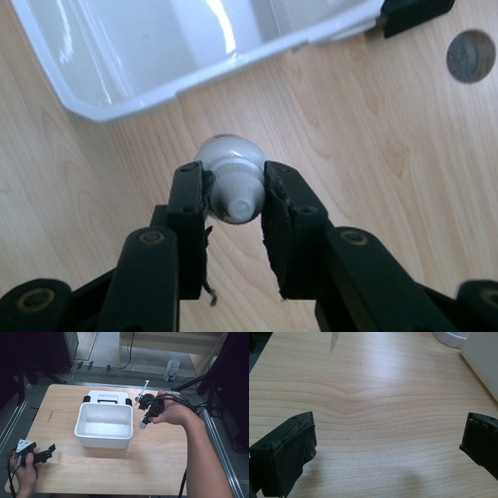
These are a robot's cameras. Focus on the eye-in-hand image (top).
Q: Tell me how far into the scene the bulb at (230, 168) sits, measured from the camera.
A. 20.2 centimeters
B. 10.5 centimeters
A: B
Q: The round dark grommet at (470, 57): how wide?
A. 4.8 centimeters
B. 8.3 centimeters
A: A
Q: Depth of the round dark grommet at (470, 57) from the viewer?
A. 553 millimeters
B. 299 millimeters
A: B
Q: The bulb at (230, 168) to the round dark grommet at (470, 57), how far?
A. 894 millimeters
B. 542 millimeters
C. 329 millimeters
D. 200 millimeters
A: C
